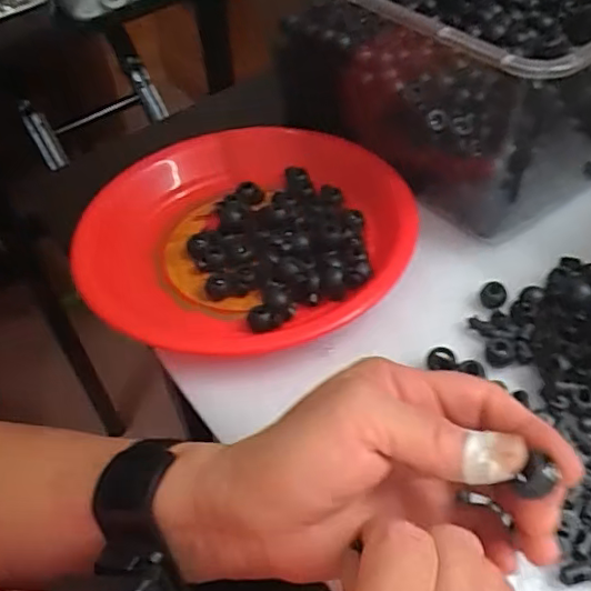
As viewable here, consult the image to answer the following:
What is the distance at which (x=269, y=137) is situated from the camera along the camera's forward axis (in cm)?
51.4

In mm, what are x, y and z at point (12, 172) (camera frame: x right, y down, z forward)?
(-356, -155, 808)

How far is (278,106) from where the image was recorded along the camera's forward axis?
0.576m

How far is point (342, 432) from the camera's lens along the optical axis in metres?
0.238

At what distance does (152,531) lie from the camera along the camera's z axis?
267 mm

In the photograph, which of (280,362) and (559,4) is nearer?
(280,362)

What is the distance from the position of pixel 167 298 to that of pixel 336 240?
0.386 feet

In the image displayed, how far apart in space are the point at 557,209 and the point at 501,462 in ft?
0.954

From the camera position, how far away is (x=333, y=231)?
427mm

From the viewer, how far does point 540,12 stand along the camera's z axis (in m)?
0.504

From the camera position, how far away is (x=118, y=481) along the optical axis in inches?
11.07

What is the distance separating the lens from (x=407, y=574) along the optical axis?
201 mm

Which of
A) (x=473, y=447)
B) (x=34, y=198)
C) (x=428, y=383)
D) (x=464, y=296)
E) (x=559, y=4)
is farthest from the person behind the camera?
(x=34, y=198)

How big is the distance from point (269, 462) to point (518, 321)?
0.213 meters

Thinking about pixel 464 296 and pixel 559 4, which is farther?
pixel 559 4

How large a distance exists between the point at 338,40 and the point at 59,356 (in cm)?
99.9

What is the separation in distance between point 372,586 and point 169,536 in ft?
0.340

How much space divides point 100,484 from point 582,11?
17.98 inches

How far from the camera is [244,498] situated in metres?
0.243

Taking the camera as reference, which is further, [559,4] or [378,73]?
[559,4]

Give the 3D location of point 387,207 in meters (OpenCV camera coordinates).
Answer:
(0.065, -0.063, 0.458)

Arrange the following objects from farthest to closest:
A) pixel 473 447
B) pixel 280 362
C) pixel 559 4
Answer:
pixel 559 4 → pixel 280 362 → pixel 473 447

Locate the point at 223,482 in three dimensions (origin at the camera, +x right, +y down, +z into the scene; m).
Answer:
(-0.028, 0.073, 0.249)
